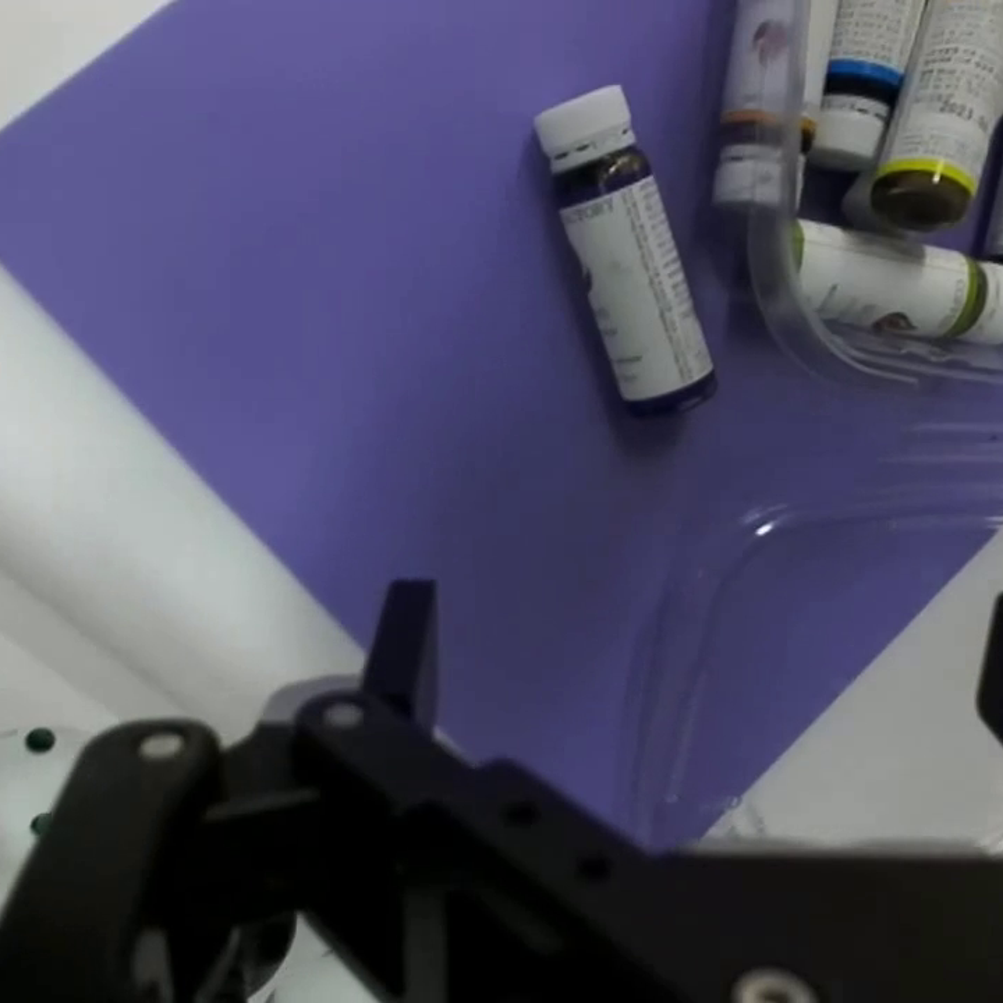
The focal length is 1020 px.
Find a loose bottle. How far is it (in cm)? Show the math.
Position in the image: (624, 258)
Opposite edges: (574, 99), (676, 407)
Size in pixels = sqrt((676 - 574)^2 + (407 - 99)^2) = 324 px
Physical size: about 7.6 cm
Distance = focal length * physical size / size in pixels = 1020 * 7.6 / 324 = 23.9 cm
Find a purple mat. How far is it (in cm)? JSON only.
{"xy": [297, 250], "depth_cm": 23.4}
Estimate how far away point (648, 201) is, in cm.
23.8
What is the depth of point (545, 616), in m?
0.276
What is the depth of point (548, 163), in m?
0.253
